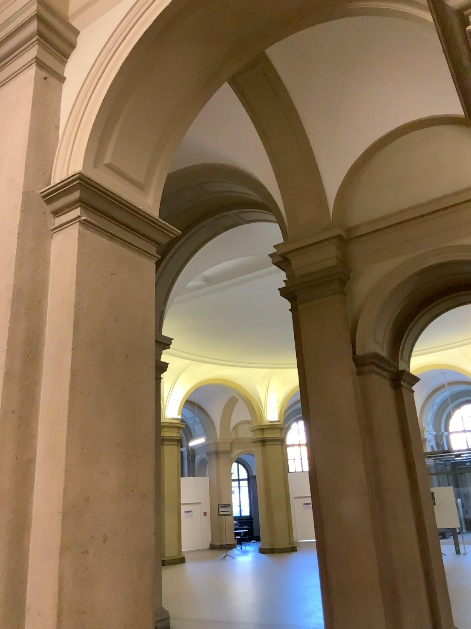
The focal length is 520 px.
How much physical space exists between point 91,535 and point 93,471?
25 centimetres

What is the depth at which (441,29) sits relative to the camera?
5.73 ft

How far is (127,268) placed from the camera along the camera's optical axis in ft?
8.78

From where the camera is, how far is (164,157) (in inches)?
117

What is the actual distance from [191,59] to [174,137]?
1.41 ft

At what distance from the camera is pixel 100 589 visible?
2.07 meters

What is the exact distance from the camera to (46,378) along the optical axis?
2232 mm

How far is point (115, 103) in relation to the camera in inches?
105

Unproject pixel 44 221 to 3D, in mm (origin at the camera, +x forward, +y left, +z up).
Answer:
(2473, 902, 410)

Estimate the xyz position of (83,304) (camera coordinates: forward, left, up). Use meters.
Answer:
(2.38, 0.69, 0.01)

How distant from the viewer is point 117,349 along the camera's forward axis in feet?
8.17

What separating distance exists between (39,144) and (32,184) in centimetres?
25

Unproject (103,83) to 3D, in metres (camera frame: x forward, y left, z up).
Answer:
(2.59, 0.65, 1.11)

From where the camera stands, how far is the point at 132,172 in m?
2.83

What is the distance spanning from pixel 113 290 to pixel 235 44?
4.84 feet

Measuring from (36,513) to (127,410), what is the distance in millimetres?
581

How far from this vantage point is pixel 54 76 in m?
2.76
